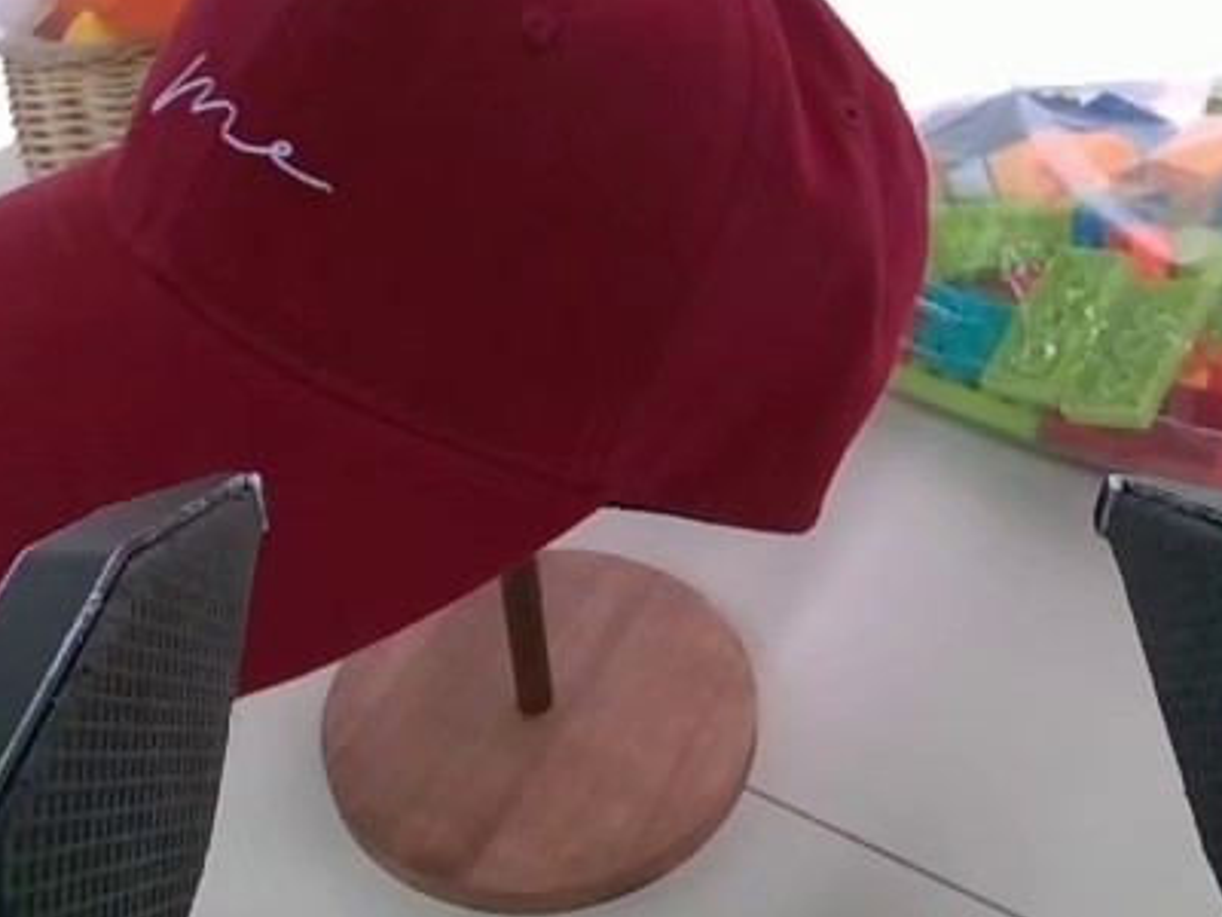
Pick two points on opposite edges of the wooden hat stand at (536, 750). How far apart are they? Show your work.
Actual size ~ 14.2 cm
Edges: (365, 845), (737, 640)
Apparent size = sqrt((737 - 365)**2 + (845 - 640)**2) = 425 px
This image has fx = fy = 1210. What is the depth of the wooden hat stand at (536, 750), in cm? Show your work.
Distance = focal length * actual size / apparent size = 1210 * 14.2 / 425 = 40.4 cm
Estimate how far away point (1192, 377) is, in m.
0.449
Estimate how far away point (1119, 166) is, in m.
0.511
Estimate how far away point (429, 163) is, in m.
0.213
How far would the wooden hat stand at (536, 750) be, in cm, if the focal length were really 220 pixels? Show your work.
Distance = focal length * actual size / apparent size = 220 * 14.2 / 425 = 7.4 cm
